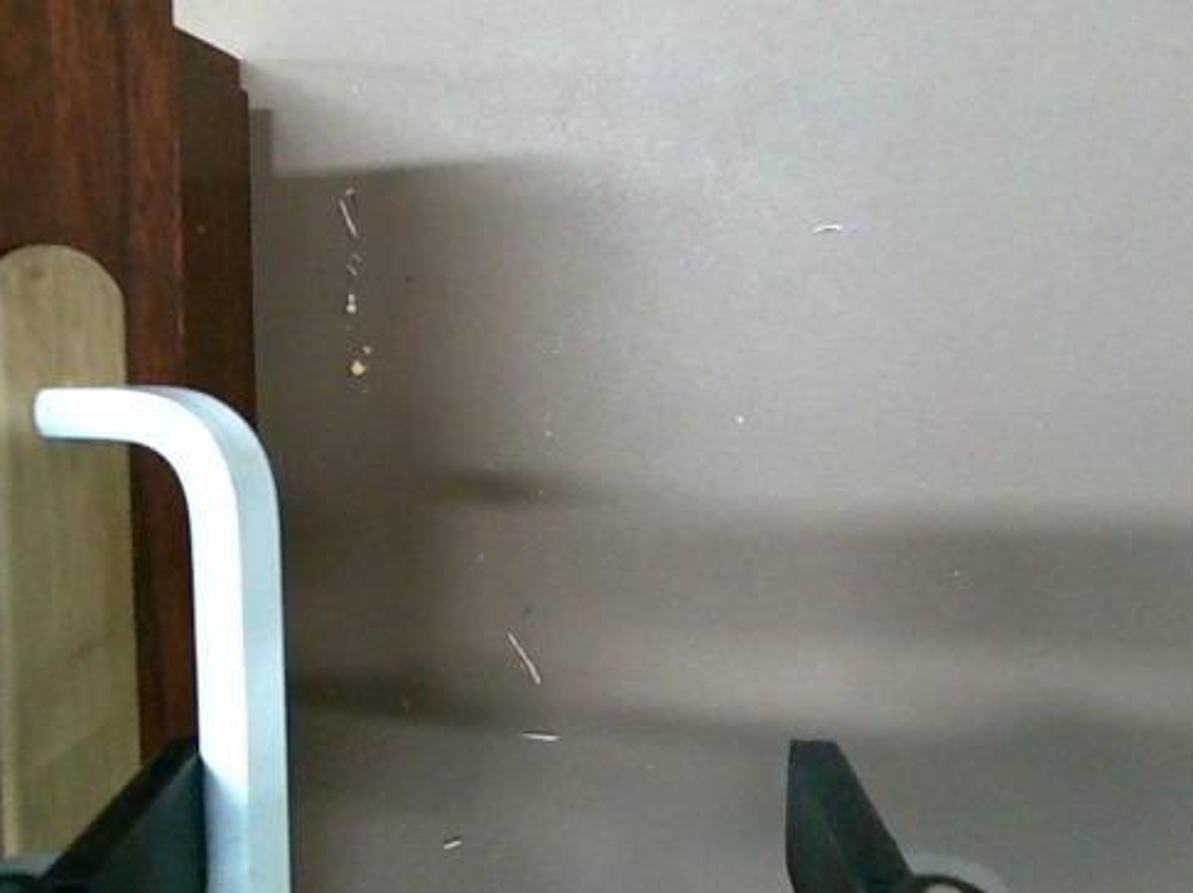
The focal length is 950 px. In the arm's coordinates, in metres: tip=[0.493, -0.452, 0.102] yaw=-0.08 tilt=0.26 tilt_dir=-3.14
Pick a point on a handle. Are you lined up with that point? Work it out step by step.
Handle: pixel (246, 641)
Going straight down, the gripper lands at: (634, 578)
Error right in the image ≈ -0.029 m
Error up in the image ≈ 0.031 m (measured parallel to the ground, though from here the point appears below the landing spot)
Image right, in the arm's axes = (cos(yaw), sin(yaw)) = (cos(-0.08), sin(-0.08)) = (0.997, -0.080)
Image up, in the arm's axes = (-sin(yaw), cos(yaw)) = (0.080, 0.997)
Move = error right × image right + error up × image up = -0.029 × (0.997, -0.080) + 0.031 × (0.080, 0.997) = (-0.026, 0.033) m
New position = tip + move = (0.493, -0.452) + (-0.026, 0.033) = (0.467, -0.419) m
Distance to move = √((-0.026)² + 0.033²) = 0.042 m
Lined up (within 0.02 m)? 0.042 ≥ 0.02, so no
